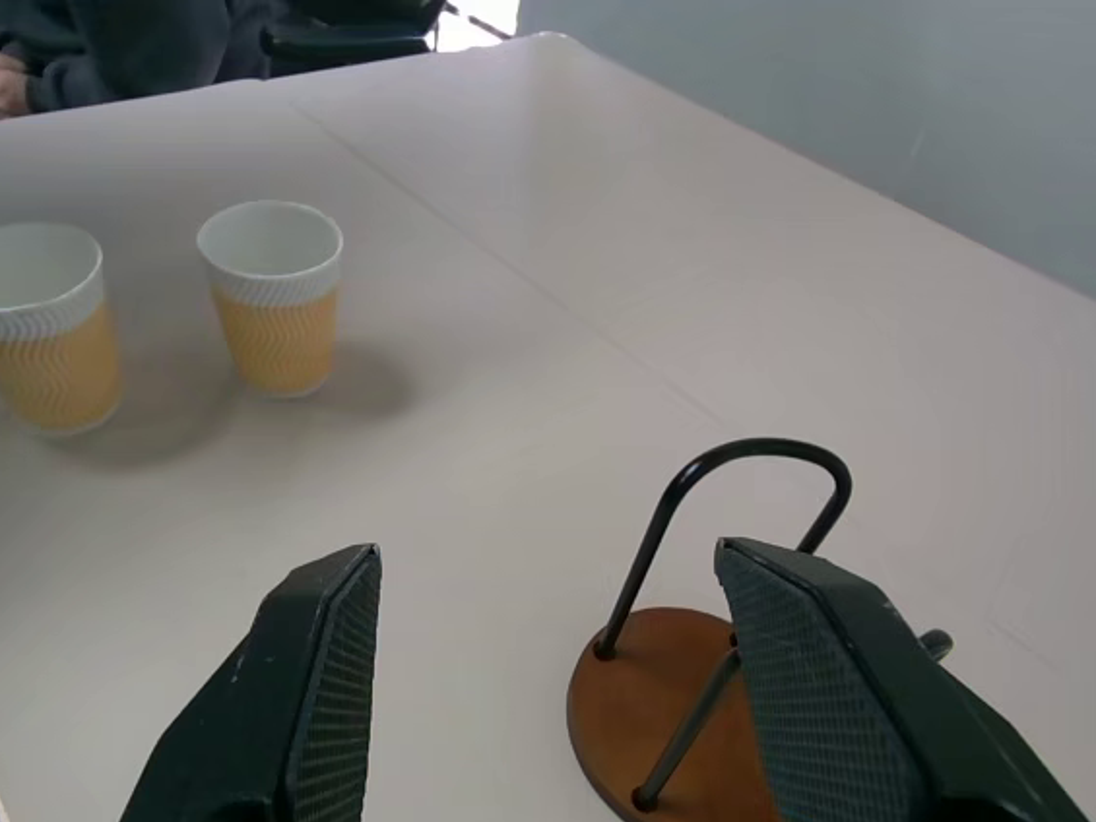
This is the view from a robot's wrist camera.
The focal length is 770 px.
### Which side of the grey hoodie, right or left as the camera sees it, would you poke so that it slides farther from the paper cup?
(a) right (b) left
(a) right

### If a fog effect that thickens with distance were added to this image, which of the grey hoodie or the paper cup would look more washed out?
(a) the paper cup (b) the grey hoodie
(b) the grey hoodie

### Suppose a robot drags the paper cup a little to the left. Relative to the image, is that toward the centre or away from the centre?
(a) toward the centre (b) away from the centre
(b) away from the centre

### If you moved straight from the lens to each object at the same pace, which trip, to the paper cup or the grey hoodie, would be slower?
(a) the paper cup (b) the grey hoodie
(b) the grey hoodie

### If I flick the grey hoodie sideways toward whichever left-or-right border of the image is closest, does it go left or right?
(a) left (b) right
(a) left

